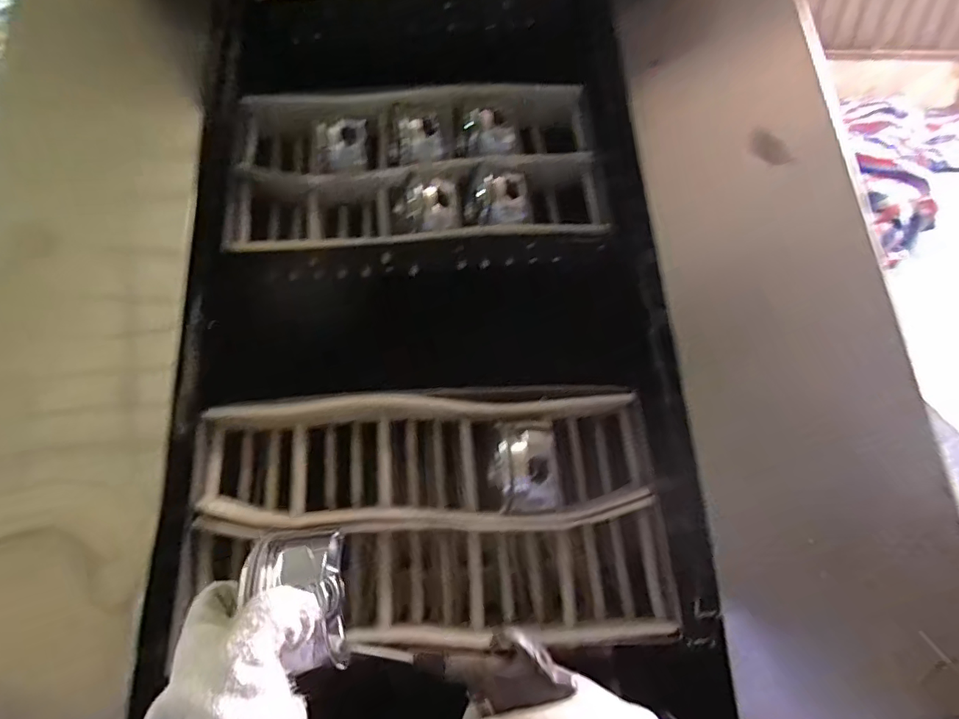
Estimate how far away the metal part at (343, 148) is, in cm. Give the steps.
Opposite edges: (343, 119), (343, 171)
Physical size ≈ 5.9 cm
Size in pixels = 171 - 119 = 52 px
Focal length ≈ 520 px
Depth = focal length · physical size / size in pixels = 520 · 5.9 / 52 = 59.0 cm
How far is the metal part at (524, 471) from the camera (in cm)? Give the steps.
Opposite edges: (524, 421), (524, 511)
Physical size ≈ 8.3 cm
Size in pixels = 511 - 421 = 90 px
Depth = focal length · physical size / size in pixels = 520 · 8.3 / 90 = 48.0 cm
